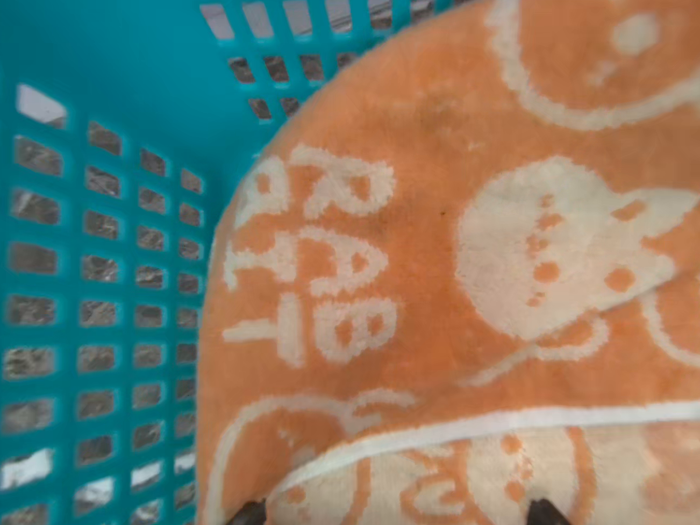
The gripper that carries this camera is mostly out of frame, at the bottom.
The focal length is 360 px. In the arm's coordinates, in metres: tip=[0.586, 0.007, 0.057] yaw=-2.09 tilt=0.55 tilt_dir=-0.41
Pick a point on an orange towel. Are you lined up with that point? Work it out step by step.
Orange towel: pixel (440, 243)
Spot straight below the gripper: (396, 479)
Error right in the picture: about 0.014 m
Error up in the picture: about 0.069 m
Picture right, in the arm's axes = (cos(yaw), sin(yaw)) = (cos(-2.09), sin(-2.09)) = (-0.496, -0.868)
Picture up, in the arm's axes = (-sin(yaw), cos(yaw)) = (0.868, -0.496)
Move = error right * picture right + error up * picture up = 0.014 * (-0.496, -0.868) + 0.069 * (0.868, -0.496) = (0.053, -0.046) m
Target = tip + move = (0.586, 0.007) + (0.053, -0.046) = (0.639, -0.039) m
Distance to move = sqrt(0.053^2 + (-0.046)^2) = 0.070 m
Lined up (within 0.02 m)? 0.070 >= 0.02, so no
